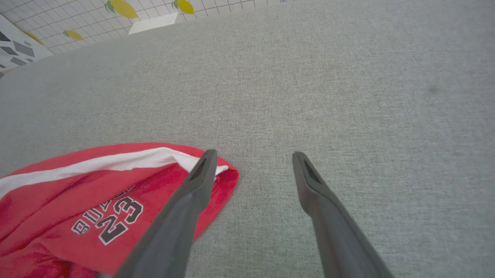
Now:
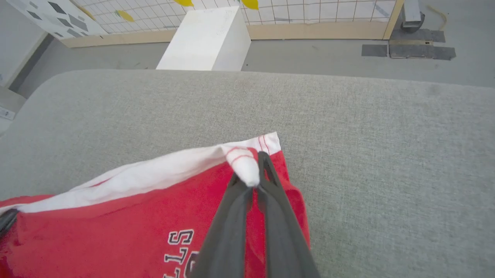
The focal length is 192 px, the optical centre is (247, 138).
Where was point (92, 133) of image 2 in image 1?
[63, 74]
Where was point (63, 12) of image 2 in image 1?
[7, 39]
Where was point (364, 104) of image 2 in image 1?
[247, 11]
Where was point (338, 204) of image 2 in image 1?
[233, 46]
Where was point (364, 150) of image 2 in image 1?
[246, 24]
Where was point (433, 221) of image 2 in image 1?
[279, 37]
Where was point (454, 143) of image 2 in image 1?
[290, 11]
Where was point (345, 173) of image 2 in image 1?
[236, 35]
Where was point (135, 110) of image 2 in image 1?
[99, 52]
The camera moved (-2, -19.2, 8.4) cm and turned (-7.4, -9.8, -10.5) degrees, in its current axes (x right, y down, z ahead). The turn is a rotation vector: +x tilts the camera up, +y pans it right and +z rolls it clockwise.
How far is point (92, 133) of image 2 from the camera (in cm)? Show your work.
Same point in image 1: (63, 74)
Lens distortion: too large to triangulate
Depth by eye: about 24.8 cm
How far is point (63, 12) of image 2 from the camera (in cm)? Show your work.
Same point in image 1: (7, 39)
Lens distortion: too large to triangulate
Depth by eye: about 88.1 cm
